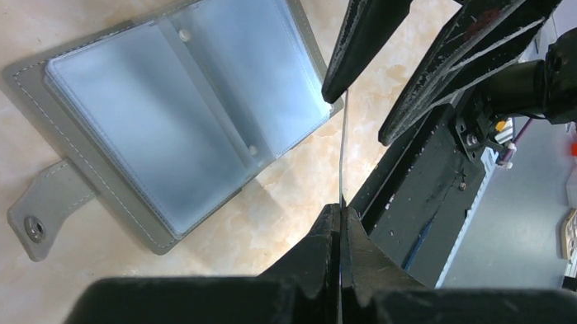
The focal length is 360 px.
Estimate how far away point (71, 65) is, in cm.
15.1
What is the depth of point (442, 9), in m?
0.38
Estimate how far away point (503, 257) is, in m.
0.49
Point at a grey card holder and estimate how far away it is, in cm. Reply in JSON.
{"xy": [173, 104], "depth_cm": 18.1}
